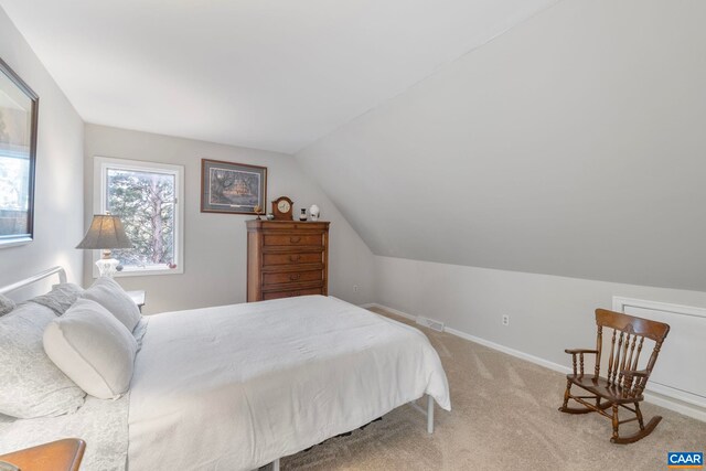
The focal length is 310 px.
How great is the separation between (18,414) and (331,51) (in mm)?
2243

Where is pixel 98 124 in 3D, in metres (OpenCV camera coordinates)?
(-2.74, -1.20, 3.35)

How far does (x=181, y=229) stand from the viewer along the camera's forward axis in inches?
148

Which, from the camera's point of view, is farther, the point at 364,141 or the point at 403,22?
the point at 364,141

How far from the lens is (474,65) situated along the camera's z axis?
6.44 ft

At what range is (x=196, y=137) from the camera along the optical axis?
3.73 metres

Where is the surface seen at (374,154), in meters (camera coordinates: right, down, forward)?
(0.23, -0.87, 3.34)

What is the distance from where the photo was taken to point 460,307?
390cm

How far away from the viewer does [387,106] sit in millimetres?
2682

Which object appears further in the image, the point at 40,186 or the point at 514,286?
the point at 514,286

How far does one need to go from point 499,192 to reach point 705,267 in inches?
54.9

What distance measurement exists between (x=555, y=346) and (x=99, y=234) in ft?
13.9

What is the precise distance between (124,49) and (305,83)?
1.16 metres

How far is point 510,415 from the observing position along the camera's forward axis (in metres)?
2.22

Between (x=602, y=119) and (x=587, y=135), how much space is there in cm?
12

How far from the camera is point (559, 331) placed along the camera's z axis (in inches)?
118

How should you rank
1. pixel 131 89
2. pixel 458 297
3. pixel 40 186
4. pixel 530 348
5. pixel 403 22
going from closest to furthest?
pixel 403 22 < pixel 40 186 < pixel 131 89 < pixel 530 348 < pixel 458 297

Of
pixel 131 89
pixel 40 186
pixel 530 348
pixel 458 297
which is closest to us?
pixel 40 186

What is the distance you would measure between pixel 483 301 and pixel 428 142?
2.04m

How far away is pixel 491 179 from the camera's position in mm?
2607

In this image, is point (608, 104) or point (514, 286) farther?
point (514, 286)

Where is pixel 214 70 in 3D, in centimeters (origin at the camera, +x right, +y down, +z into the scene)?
(-98, -117, 220)

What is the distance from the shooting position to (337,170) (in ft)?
13.3
